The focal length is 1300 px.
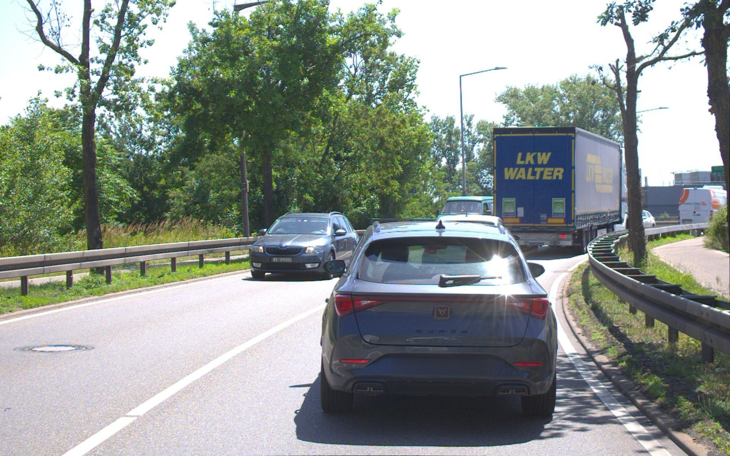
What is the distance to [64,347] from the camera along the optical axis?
46.5 ft

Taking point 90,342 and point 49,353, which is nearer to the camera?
point 49,353

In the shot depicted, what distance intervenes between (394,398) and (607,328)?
303 inches

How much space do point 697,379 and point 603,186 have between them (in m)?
33.7

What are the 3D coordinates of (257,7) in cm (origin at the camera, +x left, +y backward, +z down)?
(309, -3818, -629)

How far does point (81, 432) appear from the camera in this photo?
29.3 feet

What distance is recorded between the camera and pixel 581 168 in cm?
3954

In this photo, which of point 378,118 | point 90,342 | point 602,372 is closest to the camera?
point 602,372

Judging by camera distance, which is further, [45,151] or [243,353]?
[45,151]

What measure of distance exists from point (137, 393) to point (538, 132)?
30572 mm

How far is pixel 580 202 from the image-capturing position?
39.6 meters

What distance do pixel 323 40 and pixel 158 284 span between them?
46.4 ft

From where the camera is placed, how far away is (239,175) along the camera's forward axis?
177ft

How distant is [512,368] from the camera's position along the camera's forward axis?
8.57 metres

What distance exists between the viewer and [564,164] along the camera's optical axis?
1575 inches

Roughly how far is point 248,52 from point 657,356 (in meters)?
24.8

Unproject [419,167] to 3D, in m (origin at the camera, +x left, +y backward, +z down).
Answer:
(-2.59, -58.83, -2.52)

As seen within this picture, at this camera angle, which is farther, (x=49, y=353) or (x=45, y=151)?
(x=45, y=151)

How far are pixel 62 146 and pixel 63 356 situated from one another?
78.1 feet

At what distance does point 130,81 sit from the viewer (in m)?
26.1

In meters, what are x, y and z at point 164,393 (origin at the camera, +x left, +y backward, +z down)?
(1.65, -10.83, 1.40)

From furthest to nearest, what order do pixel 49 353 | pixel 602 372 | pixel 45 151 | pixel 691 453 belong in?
pixel 45 151
pixel 49 353
pixel 602 372
pixel 691 453

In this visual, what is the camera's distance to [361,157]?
2141 inches
